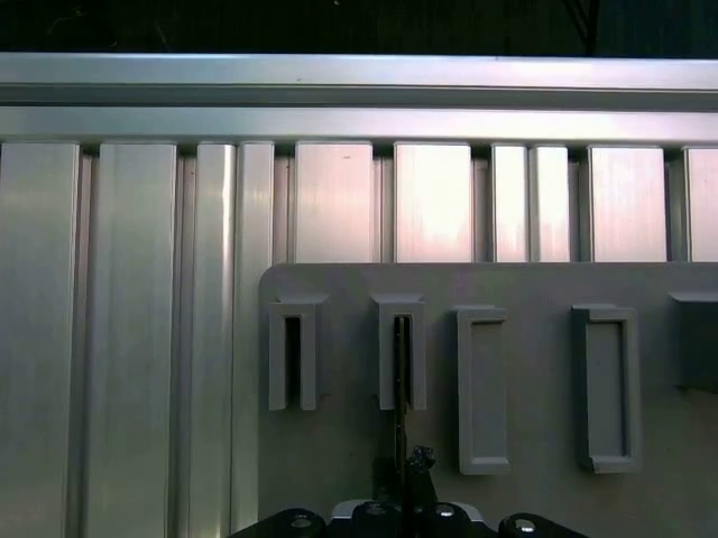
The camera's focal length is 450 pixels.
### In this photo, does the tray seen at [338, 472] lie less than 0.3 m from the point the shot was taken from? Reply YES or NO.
YES.

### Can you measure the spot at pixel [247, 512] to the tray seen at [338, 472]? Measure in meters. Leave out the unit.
0.040

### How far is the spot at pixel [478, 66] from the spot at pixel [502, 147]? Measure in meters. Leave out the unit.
0.034

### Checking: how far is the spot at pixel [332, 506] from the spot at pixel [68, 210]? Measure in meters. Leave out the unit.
0.154

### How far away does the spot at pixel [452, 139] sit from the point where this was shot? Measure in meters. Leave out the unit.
0.179

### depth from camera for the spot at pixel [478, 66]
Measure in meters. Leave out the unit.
0.179

